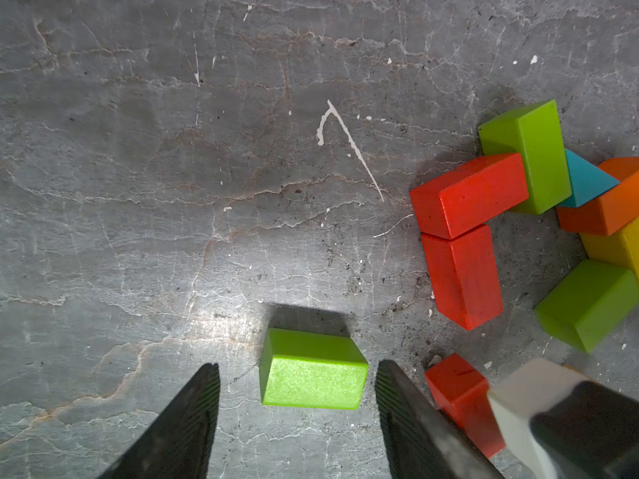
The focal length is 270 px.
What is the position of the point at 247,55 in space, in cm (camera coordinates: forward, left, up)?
(14.5, 4.0, 9.7)

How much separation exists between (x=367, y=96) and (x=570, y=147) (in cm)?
17.2

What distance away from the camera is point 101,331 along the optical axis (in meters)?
0.15

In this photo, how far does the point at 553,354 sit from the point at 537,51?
0.23 m

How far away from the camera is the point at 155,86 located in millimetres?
135

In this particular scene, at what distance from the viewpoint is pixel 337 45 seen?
0.519 ft

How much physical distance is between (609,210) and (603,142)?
6.6cm

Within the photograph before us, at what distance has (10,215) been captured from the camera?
12.6cm

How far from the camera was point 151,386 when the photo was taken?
0.527ft

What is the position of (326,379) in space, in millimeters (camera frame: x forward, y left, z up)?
(160, -4, -76)

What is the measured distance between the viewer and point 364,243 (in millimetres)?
185

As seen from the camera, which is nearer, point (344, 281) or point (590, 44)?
point (344, 281)

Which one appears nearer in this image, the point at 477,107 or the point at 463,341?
the point at 477,107

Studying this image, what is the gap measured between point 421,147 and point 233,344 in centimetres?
17.3

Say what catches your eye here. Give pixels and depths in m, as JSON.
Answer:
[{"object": "loose green block", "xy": [313, 375], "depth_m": 0.157}, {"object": "heart", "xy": [467, 198], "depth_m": 0.166}]

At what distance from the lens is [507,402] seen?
0.11m

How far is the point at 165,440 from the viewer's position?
5.9cm

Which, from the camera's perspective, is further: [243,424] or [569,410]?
[243,424]
